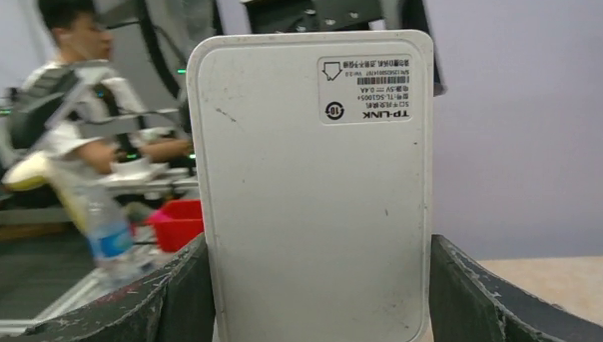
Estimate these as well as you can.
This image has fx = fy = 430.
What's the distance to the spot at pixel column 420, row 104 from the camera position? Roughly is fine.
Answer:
That's 0.12 meters.
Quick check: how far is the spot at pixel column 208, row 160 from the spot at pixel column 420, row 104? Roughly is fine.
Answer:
roughly 0.06 meters
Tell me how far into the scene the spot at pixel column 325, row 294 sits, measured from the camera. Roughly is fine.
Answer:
Close to 0.13 meters.
